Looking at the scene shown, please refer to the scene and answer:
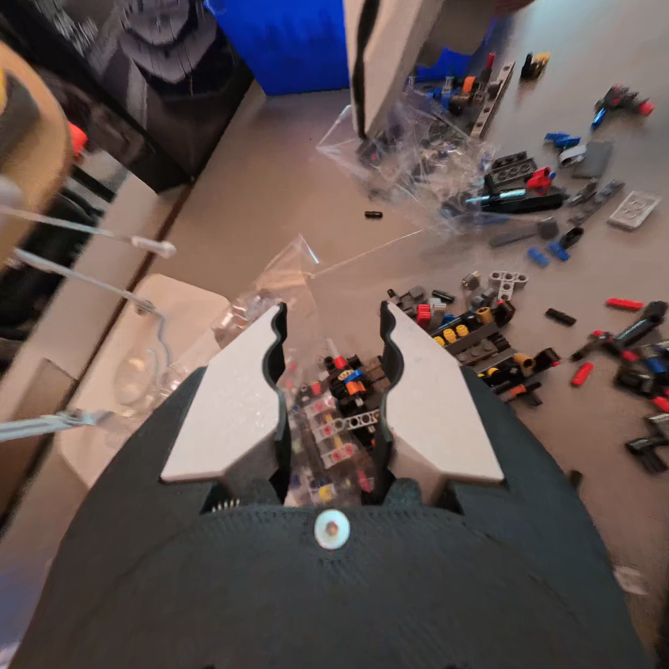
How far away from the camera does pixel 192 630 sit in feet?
0.127

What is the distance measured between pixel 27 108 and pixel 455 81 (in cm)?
31.1

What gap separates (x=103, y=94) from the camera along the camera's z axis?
0.959 ft

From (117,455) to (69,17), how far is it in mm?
413

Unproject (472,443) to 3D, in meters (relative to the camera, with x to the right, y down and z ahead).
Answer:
(0.033, 0.026, 0.068)

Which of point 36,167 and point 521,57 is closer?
point 36,167

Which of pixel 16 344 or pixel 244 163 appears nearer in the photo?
pixel 244 163

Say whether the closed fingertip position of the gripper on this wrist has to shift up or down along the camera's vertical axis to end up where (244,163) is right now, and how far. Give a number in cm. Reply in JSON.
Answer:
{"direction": "up", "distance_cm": 20.6}

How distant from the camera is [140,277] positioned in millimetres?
368

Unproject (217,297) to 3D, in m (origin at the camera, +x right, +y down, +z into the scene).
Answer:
(-0.125, -0.039, 0.300)

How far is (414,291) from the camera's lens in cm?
21.9

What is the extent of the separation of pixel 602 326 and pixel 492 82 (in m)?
0.223

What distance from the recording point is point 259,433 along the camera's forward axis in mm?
70

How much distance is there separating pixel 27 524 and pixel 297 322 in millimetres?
370

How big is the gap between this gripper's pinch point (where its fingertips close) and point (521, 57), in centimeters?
31.8

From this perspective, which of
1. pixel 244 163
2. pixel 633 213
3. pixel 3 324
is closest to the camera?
pixel 633 213

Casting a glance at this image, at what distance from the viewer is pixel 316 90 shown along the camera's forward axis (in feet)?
1.159

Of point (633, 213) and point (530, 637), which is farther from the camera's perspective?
point (633, 213)

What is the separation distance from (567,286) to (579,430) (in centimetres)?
9.3

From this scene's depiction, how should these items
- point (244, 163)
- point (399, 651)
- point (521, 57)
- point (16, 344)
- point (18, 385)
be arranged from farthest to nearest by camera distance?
1. point (16, 344)
2. point (18, 385)
3. point (244, 163)
4. point (521, 57)
5. point (399, 651)

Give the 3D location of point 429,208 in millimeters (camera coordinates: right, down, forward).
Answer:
(55, -74, 164)

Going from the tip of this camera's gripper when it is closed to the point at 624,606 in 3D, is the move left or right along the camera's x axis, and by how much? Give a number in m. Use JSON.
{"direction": "right", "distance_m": 0.045}

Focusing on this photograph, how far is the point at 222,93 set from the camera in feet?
1.273

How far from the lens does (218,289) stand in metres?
0.308

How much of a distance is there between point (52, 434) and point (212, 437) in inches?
16.47

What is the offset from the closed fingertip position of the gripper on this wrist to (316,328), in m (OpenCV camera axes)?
(-0.016, 0.010, 0.097)

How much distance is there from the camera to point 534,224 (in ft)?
0.681
